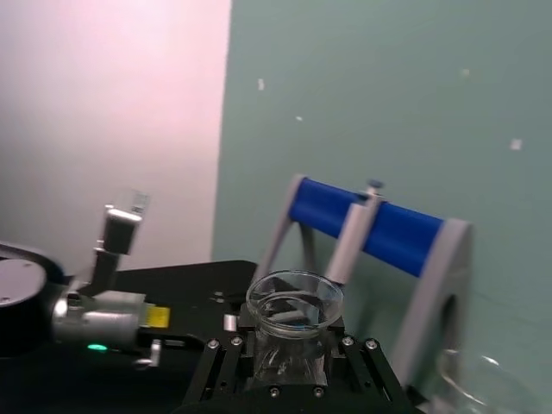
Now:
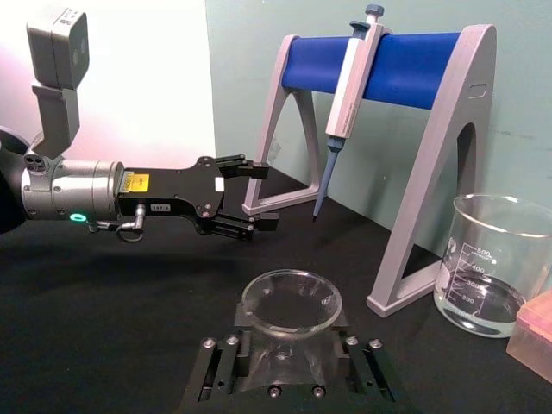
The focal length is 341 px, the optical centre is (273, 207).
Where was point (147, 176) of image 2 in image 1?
[167, 310]
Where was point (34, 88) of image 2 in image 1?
[98, 251]
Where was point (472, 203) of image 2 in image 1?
[454, 361]
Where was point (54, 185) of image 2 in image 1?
[85, 318]
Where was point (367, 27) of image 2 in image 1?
[368, 197]
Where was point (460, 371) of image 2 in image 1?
out of view
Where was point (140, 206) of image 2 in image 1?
[156, 341]
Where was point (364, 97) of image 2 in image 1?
[364, 250]
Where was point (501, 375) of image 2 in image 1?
out of view
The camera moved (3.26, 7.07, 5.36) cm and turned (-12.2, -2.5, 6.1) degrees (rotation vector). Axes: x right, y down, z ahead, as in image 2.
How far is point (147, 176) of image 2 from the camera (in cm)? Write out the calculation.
Same point in image 1: (167, 310)
Lens distortion: small
Without the rotation = (167, 310) rotated by (12.2, 2.5, -6.1) degrees = (194, 243)
Disparity in y = 243 - 176 = 67 px
Pixels from centre = 243 - 207 = 36 px
Depth = (focal length * move down - pixels from centre * move ahead) / disparity = (341 * 7.07 - 36 * 5.36) / 67 = (2410.87 - 192.96) / 67 = 2217.91 / 67 = 33.1 cm
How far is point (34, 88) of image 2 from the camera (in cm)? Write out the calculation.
Same point in image 1: (98, 251)
Lens distortion: small
Without the rotation = (98, 251) rotated by (12.2, 2.5, -6.1) degrees = (120, 195)
Disparity in y = 195 - 88 = 107 px
Pixels from centre = 195 - 207 = -12 px
Depth = (focal length * move down - pixels from centre * move ahead) / disparity = (341 * 7.07 - (-12) * 5.36) / 107 = (2410.87 - (-64.32)) / 107 = 2475.19 / 107 = 23.1 cm
